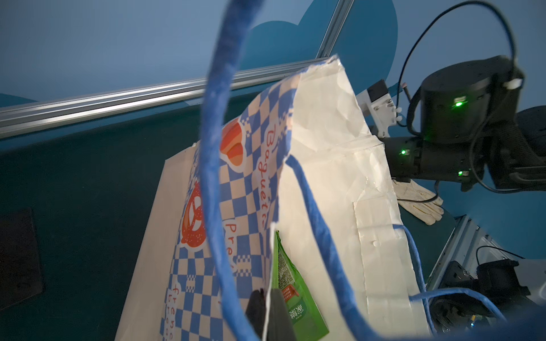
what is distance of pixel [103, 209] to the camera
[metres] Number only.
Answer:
0.340
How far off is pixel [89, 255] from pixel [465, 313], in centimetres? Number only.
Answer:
73.7
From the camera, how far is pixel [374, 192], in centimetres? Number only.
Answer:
23.8
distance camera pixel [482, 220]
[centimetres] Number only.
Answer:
55.8
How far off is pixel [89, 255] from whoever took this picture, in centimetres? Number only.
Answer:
30.3
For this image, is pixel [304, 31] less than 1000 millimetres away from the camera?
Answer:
yes
